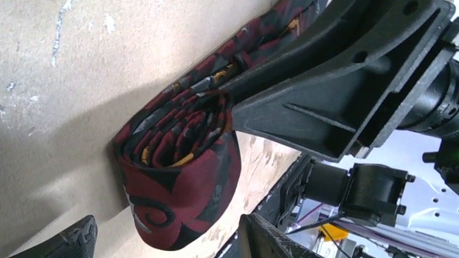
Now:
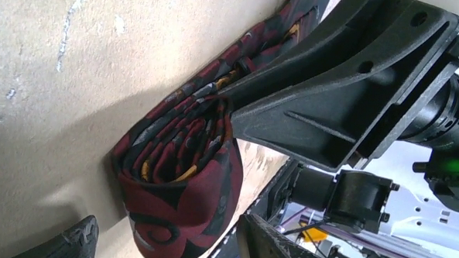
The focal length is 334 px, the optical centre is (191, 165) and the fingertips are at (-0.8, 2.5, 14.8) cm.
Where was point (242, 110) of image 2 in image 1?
[242, 103]
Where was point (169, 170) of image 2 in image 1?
[167, 156]
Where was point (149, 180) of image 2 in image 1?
[149, 165]
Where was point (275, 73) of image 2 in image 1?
[274, 67]
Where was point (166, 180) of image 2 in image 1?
[164, 164]
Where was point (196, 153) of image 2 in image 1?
[195, 143]
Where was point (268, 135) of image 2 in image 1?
[269, 127]
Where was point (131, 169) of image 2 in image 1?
[132, 154]
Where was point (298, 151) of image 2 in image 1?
[299, 142]
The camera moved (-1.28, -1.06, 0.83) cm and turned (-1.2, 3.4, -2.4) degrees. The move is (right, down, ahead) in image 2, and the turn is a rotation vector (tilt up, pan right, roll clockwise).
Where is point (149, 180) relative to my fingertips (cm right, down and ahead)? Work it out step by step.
Match in image 1: (149, 165)
Lens distortion: small
Corrected for the turn = (149, 165) rotated by (1.2, -3.4, 2.4) degrees = (129, 156)
Disparity in y = 156 - 180 = -24 px
Pixels from centre = 156 - 165 = -9 px
Depth = (focal length * move down - pixels from centre * move ahead) / disparity = (334 * (-1.06) - (-9) * 0.83) / (-24) = (-354.04 - (-7.47)) / (-24) = -346.57 / (-24) = 14.4 cm
Right of the camera = (x - centre x) * depth / focal length = (149 - 191) * 14.4 / 334 = -1.8 cm
Down from the camera = (y - centre y) * depth / focal length = (180 - 165) * 14.4 / 334 = 0.6 cm
Offset = (right, down, depth) - fingertips = (-1.8, 0.6, 14.4) - (-0.8, 2.5, 14.8) = (-1.0, -1.9, -0.4) cm
Would the fingertips close on that exact spot? maybe
